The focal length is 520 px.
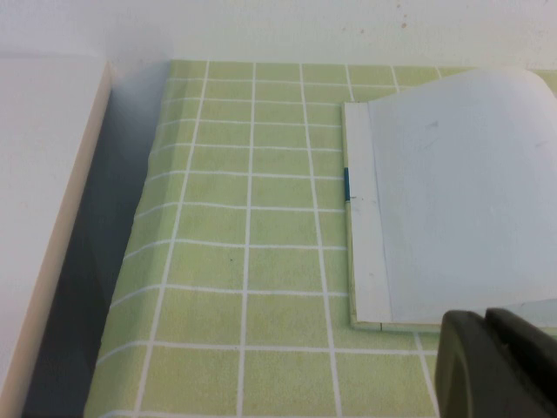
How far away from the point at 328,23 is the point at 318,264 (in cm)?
29.0

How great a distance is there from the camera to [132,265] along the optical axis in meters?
0.350

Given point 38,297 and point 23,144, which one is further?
point 23,144

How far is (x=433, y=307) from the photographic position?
31.4 centimetres

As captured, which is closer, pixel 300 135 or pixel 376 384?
pixel 376 384

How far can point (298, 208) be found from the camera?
0.393m

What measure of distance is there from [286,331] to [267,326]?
12mm

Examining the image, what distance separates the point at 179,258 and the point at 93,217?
16.28 inches

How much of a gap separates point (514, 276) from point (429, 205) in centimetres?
7.8

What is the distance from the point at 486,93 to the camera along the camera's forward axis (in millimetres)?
433

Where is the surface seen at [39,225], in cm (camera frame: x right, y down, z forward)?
(-16.5, 0.7, 37.1)

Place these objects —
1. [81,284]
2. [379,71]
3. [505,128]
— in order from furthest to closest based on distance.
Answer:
[81,284] → [379,71] → [505,128]

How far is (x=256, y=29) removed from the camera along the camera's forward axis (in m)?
0.536

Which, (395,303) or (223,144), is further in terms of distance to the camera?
(223,144)

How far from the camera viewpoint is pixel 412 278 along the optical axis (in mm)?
334

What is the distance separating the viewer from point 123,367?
11.14 inches

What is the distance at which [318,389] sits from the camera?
275 mm

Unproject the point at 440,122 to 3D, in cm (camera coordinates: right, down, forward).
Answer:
(13.4, -7.6, 42.8)

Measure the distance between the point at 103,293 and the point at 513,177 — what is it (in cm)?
61.2

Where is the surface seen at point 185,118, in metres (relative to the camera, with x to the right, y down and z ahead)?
(-0.080, -0.087, 0.473)

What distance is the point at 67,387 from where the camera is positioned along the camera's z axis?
2.514ft

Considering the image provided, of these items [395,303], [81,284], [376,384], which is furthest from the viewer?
[81,284]

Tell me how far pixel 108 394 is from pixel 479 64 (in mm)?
495
